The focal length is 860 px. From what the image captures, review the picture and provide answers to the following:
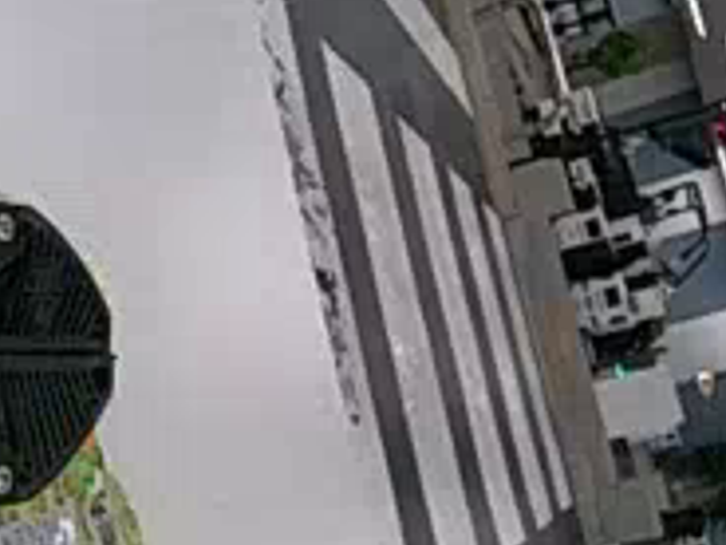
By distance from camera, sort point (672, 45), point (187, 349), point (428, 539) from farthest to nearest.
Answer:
1. point (672, 45)
2. point (428, 539)
3. point (187, 349)

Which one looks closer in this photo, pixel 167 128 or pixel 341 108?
pixel 167 128

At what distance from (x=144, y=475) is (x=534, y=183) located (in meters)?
6.69

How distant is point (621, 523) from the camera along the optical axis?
623.8cm

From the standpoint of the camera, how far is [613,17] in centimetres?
1460.6

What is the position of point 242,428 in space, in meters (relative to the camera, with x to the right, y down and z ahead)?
(-0.068, 0.088, 0.479)

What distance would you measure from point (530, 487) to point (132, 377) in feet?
15.78

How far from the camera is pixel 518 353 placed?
19.053 feet

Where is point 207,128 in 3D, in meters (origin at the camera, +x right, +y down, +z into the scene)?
(-0.099, -0.091, 0.557)

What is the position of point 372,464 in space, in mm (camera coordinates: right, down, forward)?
(31, 616, 2711)

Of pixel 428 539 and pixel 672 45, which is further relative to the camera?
pixel 672 45

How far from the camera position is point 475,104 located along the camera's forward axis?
690.6 cm

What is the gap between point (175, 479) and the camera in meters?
0.40

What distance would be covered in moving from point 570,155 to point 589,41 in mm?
6779

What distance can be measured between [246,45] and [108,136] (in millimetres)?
241

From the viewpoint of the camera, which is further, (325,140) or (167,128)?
(325,140)

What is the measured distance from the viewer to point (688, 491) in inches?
553.12

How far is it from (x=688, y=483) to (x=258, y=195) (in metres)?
15.00

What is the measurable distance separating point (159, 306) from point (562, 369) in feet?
22.77

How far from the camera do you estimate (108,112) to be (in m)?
0.45

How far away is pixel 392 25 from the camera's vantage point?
4.97 metres

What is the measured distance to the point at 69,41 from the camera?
1.449ft

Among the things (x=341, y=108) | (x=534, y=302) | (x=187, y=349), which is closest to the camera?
(x=187, y=349)
